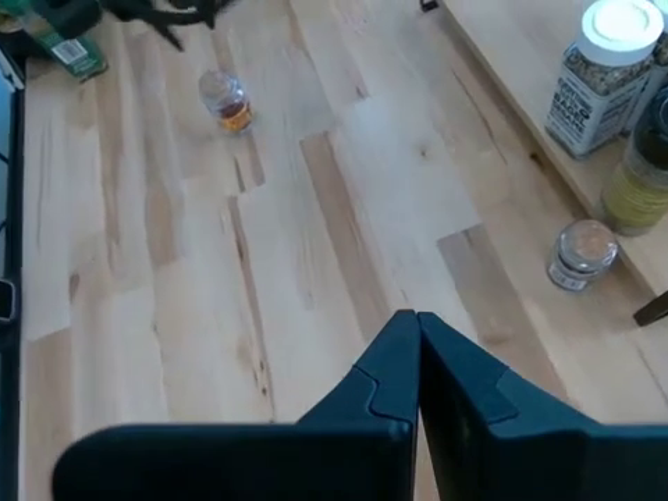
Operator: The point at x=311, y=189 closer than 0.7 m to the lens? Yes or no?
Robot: yes
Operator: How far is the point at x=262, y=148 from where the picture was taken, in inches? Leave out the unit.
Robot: 18.9
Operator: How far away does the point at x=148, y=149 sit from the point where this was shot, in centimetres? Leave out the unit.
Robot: 52.0
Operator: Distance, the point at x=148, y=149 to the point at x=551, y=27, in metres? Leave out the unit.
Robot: 0.433
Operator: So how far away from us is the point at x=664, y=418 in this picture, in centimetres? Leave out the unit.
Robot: 29.4
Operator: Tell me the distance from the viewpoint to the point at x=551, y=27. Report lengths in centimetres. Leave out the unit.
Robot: 39.1
